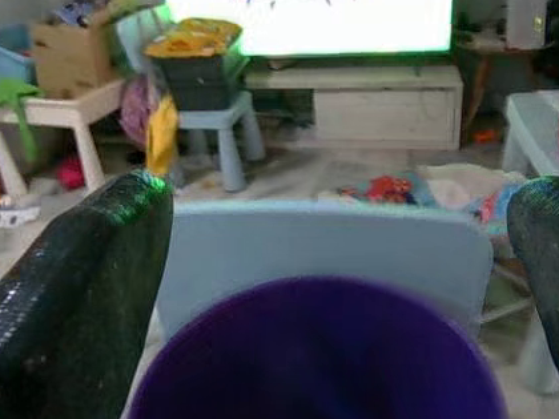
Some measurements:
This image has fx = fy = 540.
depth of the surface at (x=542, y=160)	100.7 cm
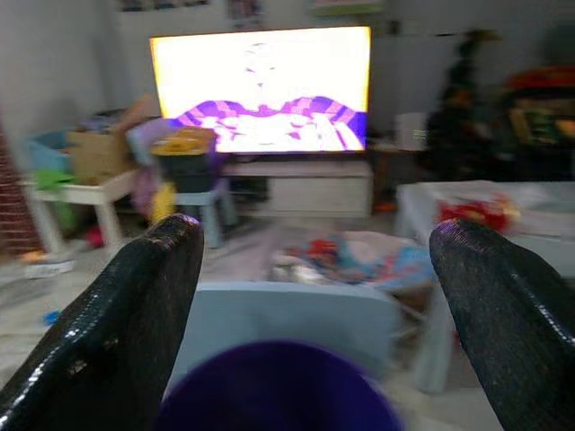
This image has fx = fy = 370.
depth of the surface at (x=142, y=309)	6.4 cm
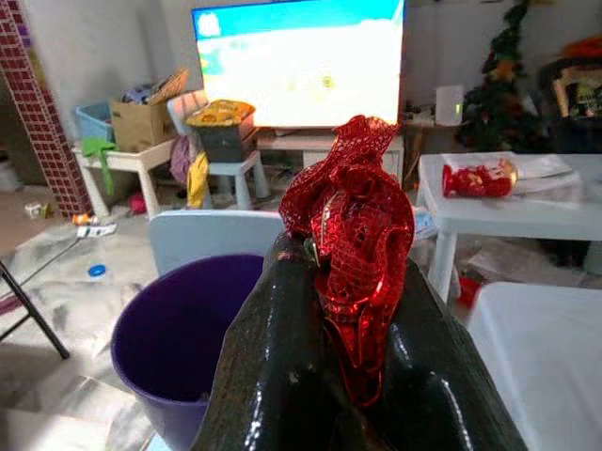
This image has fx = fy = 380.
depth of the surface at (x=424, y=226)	116.7 cm
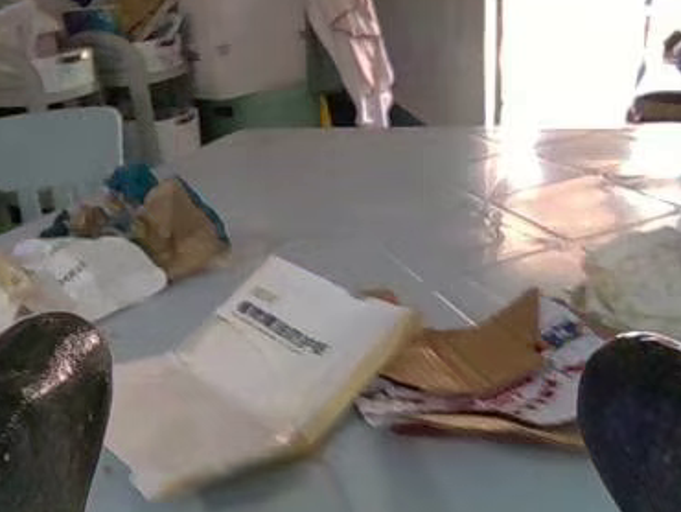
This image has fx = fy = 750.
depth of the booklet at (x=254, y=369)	34.5 cm
